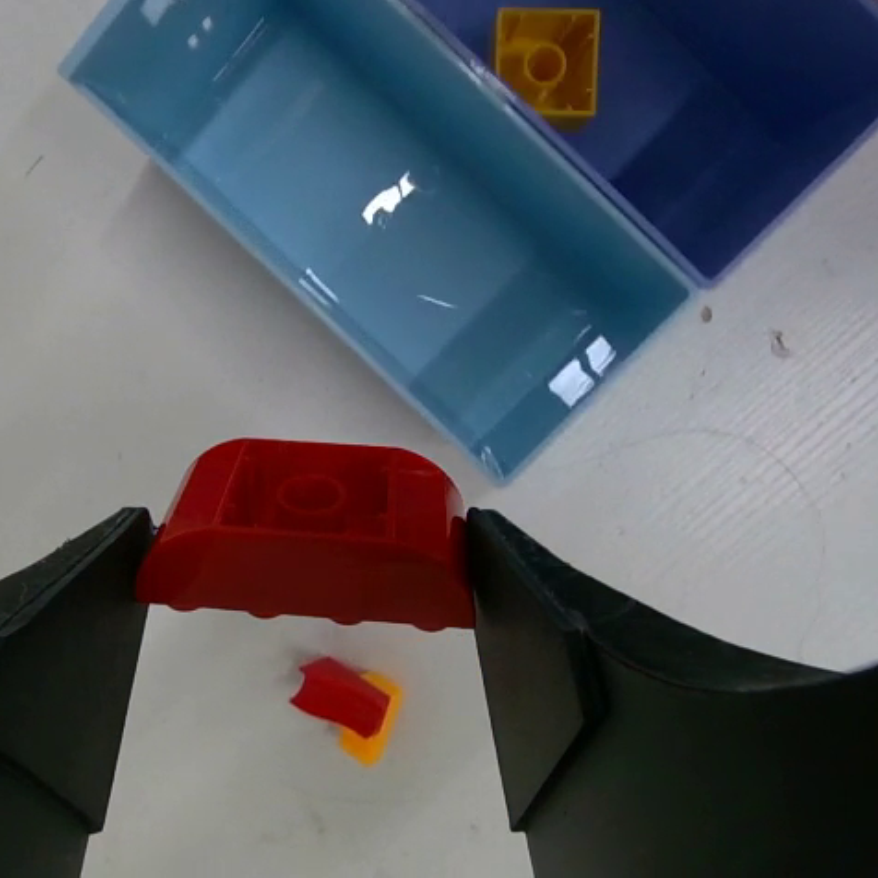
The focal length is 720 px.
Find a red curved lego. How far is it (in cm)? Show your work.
Pixel: (338, 532)
Opposite edges: (164, 519), (462, 543)
Size in the image = sqrt((462 - 164)**2 + (543 - 519)**2) = 299 px
True size ~ 5.4 cm
Depth = focal length * true size / size in the image = 720 * 5.4 / 299 = 13.0 cm
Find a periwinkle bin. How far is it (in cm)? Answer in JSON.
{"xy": [495, 255], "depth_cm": 25.6}
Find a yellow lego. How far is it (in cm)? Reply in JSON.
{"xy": [546, 47], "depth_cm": 22.1}
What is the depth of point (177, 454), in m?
0.282
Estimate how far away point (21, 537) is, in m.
0.295
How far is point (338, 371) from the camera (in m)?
0.271
